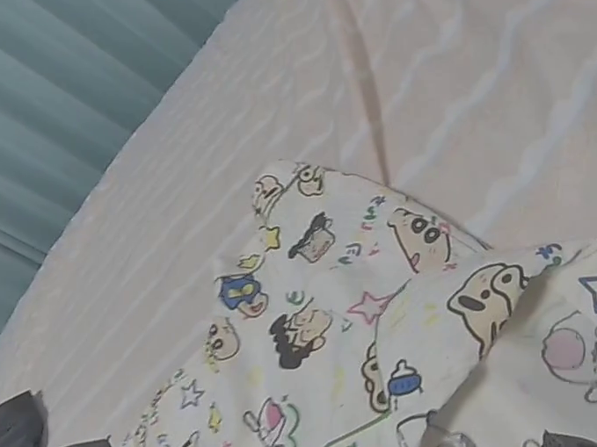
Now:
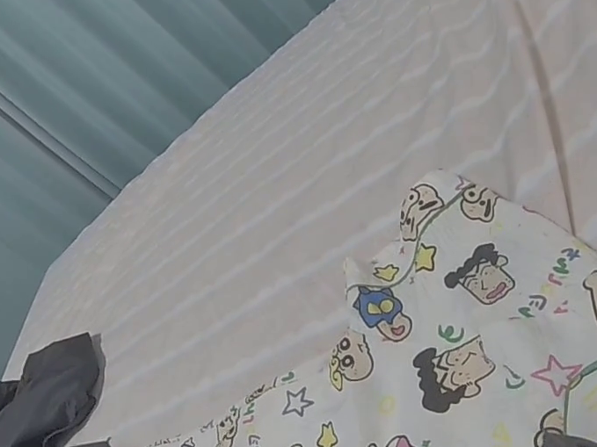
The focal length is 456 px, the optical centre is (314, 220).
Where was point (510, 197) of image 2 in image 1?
[335, 167]
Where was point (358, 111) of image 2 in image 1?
[228, 128]
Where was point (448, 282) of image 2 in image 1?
[291, 254]
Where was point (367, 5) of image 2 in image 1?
[236, 31]
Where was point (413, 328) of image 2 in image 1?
[269, 302]
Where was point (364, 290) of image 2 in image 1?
[227, 279]
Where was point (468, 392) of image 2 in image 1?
[315, 346]
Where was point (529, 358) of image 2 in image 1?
[346, 298]
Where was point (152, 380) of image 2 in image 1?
[85, 415]
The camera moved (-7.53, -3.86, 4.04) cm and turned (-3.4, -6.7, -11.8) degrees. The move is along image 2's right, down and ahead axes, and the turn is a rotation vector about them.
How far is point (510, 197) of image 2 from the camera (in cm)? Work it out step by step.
Same point in image 1: (335, 167)
Lens distortion: too large to triangulate
Depth ≈ 32.8 cm
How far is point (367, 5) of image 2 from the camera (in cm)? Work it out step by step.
Same point in image 1: (236, 31)
Lens distortion: too large to triangulate
Depth ≈ 88.8 cm
